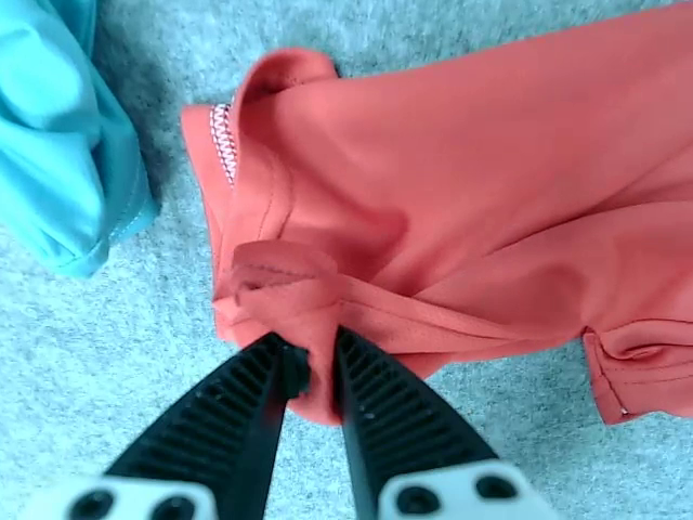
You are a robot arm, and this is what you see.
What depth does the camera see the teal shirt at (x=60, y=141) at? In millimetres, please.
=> Estimated at 131 millimetres.
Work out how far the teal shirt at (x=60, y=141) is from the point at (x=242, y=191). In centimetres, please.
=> roughly 5.0 centimetres
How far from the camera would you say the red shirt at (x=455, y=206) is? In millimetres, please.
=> 164 millimetres or so.
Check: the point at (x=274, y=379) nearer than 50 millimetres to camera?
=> Nope.
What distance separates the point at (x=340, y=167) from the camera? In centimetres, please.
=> It's about 15.6 centimetres away.
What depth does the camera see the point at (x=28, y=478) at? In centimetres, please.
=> Looks like 25.3 centimetres.
